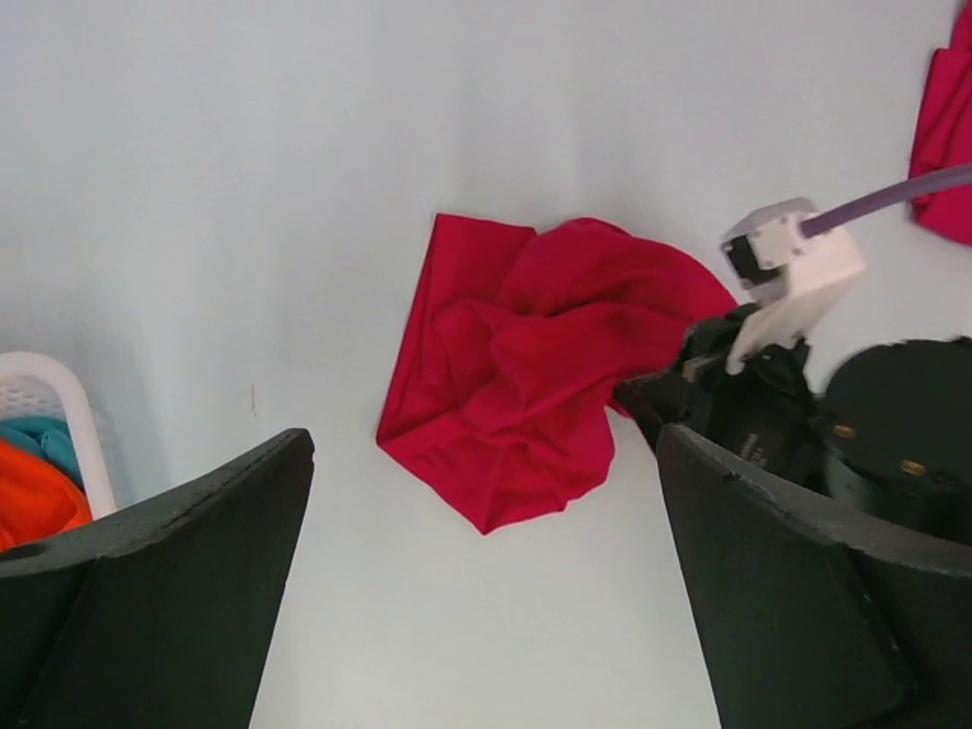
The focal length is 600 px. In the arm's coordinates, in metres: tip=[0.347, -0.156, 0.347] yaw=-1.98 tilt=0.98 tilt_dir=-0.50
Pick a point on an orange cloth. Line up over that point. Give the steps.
Orange cloth: pixel (41, 504)
Going straight down, the gripper lands at: (434, 429)
Error right in the picture ≈ -0.247 m
Error up in the picture ≈ -0.045 m
Picture right, in the arm's axes = (cos(yaw), sin(yaw)) = (cos(-1.98), sin(-1.98)) = (-0.398, -0.917)
Picture up, in the arm's axes = (-sin(yaw), cos(yaw)) = (0.917, -0.398)
Move = error right · picture right + error up · picture up = -0.247 · (-0.398, -0.917) + (-0.045) · (0.917, -0.398) = (0.057, 0.244) m
Goal = tip + move = (0.347, -0.156) + (0.057, 0.244) = (0.404, 0.088) m
Distance to move = √(0.057² + 0.244²) = 0.251 m
Lined up before the move (within 0.02 m)? 0.251 ≥ 0.02, so no
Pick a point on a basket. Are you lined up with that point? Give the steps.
Basket: pixel (38, 386)
Going straight down, the gripper lands at: (434, 429)
Error right in the picture ≈ -0.248 m
Error up in the picture ≈ 0.028 m
Picture right, in the arm's axes = (cos(yaw), sin(yaw)) = (cos(-1.98), sin(-1.98)) = (-0.398, -0.917)
Picture up, in the arm's axes = (-sin(yaw), cos(yaw)) = (0.917, -0.398)
Move = error right · picture right + error up · picture up = -0.248 · (-0.398, -0.917) + 0.028 · (0.917, -0.398) = (0.124, 0.216) m
Goal = tip + move = (0.347, -0.156) + (0.124, 0.216) = (0.471, 0.060) m
Distance to move = √(0.124² + 0.216²) = 0.249 m
Lined up (within 0.02 m)? 0.249 ≥ 0.02, so no
